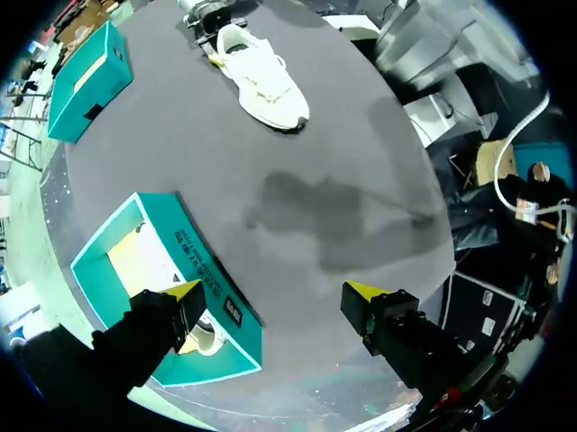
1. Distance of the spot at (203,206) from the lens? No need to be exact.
Approx. 0.37 m.
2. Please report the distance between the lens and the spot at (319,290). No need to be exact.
Approx. 0.41 m.
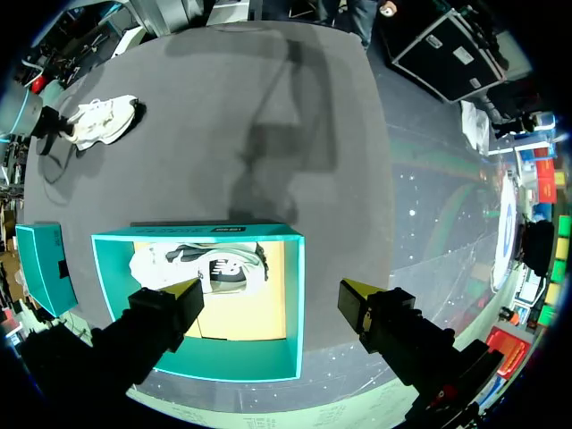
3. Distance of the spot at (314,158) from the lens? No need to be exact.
Approx. 0.39 m.
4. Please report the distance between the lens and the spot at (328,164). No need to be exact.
Approx. 0.40 m.
